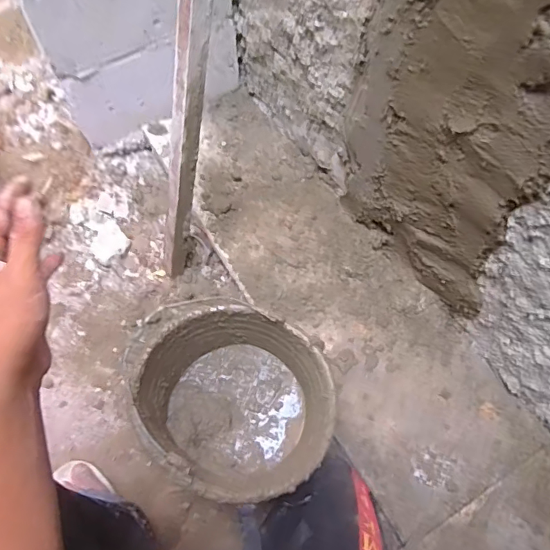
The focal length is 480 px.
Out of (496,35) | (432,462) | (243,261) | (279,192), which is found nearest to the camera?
(496,35)

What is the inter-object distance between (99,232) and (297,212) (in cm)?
44.6

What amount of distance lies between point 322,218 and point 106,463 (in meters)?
0.642

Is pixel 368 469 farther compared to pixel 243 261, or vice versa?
pixel 243 261

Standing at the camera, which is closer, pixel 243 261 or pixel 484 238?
pixel 484 238

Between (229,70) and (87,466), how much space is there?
0.941m

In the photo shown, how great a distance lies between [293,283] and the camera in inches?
37.87

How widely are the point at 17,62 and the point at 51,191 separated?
48.5cm

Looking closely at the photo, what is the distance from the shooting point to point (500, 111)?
576 millimetres

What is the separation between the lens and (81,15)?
90.8 cm

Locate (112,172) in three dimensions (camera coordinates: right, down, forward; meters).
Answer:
(-0.393, -0.248, 1.152)

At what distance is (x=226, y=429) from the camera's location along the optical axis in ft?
2.592

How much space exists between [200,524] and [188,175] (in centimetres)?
60.2

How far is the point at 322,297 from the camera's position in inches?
37.28

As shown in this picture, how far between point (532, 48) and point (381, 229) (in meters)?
0.476

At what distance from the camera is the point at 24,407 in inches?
13.71

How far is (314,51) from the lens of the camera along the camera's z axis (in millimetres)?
884

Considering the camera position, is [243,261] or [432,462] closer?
[432,462]

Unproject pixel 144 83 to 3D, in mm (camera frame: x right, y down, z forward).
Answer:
(-296, -433, 1078)

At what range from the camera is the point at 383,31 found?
67.5 centimetres

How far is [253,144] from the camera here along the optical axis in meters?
1.140

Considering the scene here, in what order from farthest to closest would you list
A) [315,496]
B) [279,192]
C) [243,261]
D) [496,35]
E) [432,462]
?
1. [279,192]
2. [243,261]
3. [432,462]
4. [315,496]
5. [496,35]

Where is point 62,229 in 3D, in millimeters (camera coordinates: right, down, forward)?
(-486, -103, 1086)
